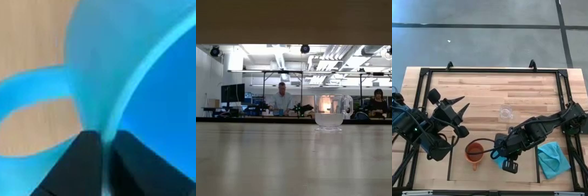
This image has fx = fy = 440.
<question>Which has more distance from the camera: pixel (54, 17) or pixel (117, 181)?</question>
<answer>Comparing pixel (54, 17) and pixel (117, 181), the more distant object is pixel (54, 17).</answer>
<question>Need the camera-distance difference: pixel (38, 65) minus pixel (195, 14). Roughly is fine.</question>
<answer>The depth offset of pixel (38, 65) relative to pixel (195, 14) is 0.13 m.</answer>
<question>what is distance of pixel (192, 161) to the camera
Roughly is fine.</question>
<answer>Seen from the camera, pixel (192, 161) lies at a depth of 0.16 m.</answer>
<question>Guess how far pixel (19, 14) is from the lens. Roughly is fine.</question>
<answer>Along the camera's viewing axis, pixel (19, 14) is 0.22 m out.</answer>
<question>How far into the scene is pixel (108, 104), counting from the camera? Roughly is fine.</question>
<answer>From the viewpoint of this photo, pixel (108, 104) is 0.10 m away.</answer>
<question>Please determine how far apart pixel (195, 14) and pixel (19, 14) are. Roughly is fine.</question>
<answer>The vector from pixel (195, 14) to pixel (19, 14) has a length of 0.15 m.</answer>
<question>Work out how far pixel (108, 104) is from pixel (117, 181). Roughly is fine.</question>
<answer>Measured in 3D, the distance from pixel (108, 104) to pixel (117, 181) is 0.02 m.</answer>
